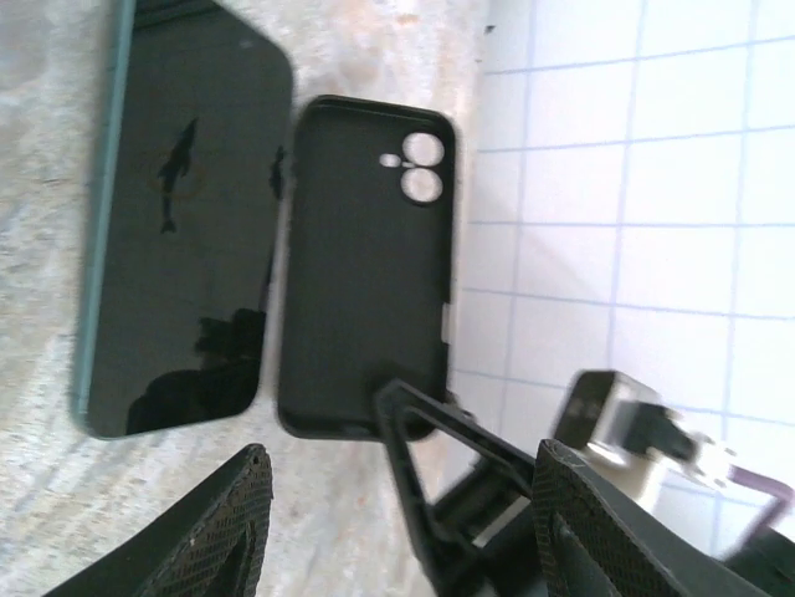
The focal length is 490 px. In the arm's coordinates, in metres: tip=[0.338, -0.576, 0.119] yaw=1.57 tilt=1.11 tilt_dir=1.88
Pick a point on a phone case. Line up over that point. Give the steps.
Phone case: pixel (368, 282)
Spot straight below the gripper: (98, 384)
Error right in the image ≈ 0.105 m
Error up in the image ≈ 0.016 m
Image right, in the arm's axes = (cos(yaw), sin(yaw)) = (cos(1.57), sin(1.57)) = (0.001, 1.000)
Image up, in the arm's axes = (-sin(yaw), cos(yaw)) = (-1.000, 0.001)
Move = error right × image right + error up × image up = 0.105 × (0.001, 1.000) + 0.016 × (-1.000, 0.001) = (-0.016, 0.105) m
Goal = tip + move = (0.338, -0.576) + (-0.016, 0.105) = (0.322, -0.471) m
Length of the move = √((-0.016)² + 0.105²) = 0.106 m
Lined up before moving (within 0.02 m)? 0.106 ≥ 0.02, so no
